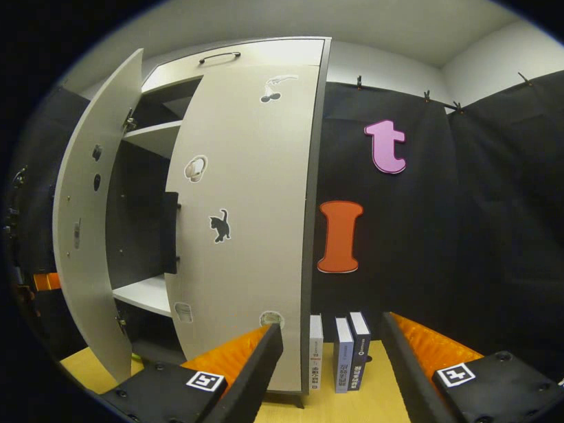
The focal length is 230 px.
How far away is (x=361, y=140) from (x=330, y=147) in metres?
0.159

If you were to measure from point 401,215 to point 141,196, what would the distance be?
101.7cm

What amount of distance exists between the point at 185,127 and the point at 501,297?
4.116 feet

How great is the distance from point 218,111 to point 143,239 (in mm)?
513

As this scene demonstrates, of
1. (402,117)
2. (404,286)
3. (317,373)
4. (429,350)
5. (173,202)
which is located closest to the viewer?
(429,350)

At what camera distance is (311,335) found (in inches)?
19.19

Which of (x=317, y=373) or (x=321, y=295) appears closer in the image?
(x=317, y=373)

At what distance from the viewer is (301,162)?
0.389 m

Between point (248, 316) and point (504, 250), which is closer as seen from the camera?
point (248, 316)

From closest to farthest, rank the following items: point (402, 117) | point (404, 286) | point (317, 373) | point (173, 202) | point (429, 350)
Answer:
point (429, 350), point (173, 202), point (317, 373), point (404, 286), point (402, 117)

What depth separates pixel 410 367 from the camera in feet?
0.197

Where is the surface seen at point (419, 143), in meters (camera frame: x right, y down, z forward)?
(0.660, -0.405, 0.890)

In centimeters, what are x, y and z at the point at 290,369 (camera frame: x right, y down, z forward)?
(-0.2, 37.6, 35.4)

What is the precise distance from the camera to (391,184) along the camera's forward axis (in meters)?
0.877

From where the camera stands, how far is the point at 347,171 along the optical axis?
0.912m

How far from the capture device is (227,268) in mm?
382

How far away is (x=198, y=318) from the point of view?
1.265 ft

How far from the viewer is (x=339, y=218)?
0.867 metres

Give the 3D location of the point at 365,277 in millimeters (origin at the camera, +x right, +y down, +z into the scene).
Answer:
(343, 313, 833)

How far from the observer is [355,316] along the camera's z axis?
1.915ft

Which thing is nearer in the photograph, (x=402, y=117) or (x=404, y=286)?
(x=404, y=286)

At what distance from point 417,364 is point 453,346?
0.083 feet

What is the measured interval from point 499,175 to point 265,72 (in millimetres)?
1010
